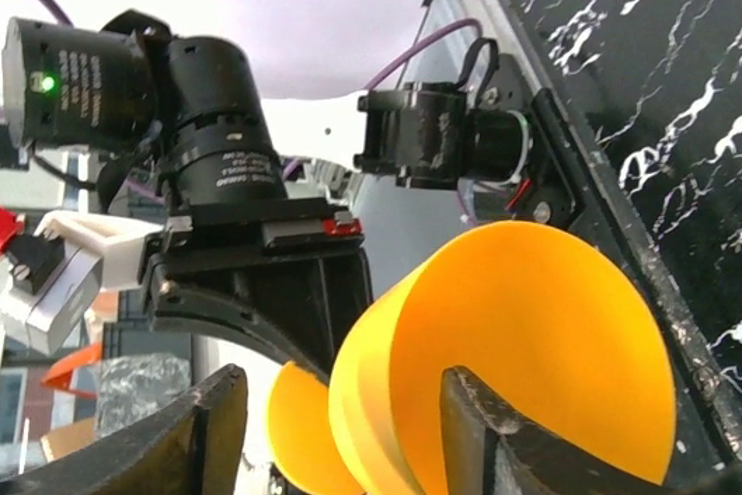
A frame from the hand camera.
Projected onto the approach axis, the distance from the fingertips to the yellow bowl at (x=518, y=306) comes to 2.6 centimetres.
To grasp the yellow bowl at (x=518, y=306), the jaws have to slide right.
